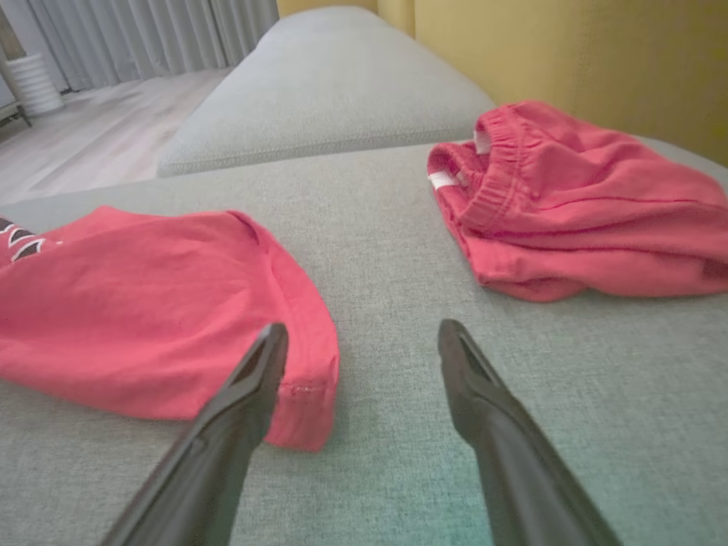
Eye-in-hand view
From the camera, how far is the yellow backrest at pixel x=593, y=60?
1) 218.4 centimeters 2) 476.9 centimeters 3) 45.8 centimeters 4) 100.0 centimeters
3) 45.8 centimeters
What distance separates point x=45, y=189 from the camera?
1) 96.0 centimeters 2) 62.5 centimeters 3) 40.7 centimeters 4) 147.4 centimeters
4) 147.4 centimeters
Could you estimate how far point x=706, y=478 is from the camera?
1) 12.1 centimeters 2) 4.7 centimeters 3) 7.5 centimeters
1) 12.1 centimeters
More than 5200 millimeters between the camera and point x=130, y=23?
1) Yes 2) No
2) No
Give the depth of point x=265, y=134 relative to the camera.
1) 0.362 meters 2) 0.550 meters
2) 0.550 meters
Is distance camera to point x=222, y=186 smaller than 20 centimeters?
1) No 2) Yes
1) No
